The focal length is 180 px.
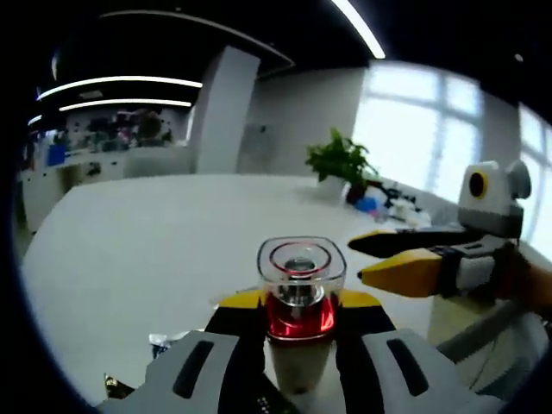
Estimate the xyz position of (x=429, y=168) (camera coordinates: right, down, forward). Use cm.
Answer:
(151.2, -50.0, 162.5)

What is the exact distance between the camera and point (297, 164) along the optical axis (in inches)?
102.75

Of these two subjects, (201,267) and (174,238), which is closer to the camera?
(201,267)

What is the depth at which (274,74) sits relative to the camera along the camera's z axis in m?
2.63

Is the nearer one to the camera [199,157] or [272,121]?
[199,157]

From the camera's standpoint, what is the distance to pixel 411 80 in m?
1.47

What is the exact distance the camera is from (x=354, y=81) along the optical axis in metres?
1.92

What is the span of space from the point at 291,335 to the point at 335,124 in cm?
251.5

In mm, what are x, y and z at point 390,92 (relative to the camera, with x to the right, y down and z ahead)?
(1184, -1492, 1693)

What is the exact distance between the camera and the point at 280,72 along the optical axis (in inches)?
100.51

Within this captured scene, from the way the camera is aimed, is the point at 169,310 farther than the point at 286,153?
No

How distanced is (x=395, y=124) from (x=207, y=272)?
231.0cm

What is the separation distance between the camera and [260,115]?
290.4 centimetres

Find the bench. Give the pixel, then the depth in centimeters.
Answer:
(155, 241), 29.5 centimeters

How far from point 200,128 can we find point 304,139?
149.5cm

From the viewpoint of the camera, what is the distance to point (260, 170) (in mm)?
3040

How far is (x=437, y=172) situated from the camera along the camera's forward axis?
1.57 metres

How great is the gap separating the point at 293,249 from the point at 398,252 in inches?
4.35
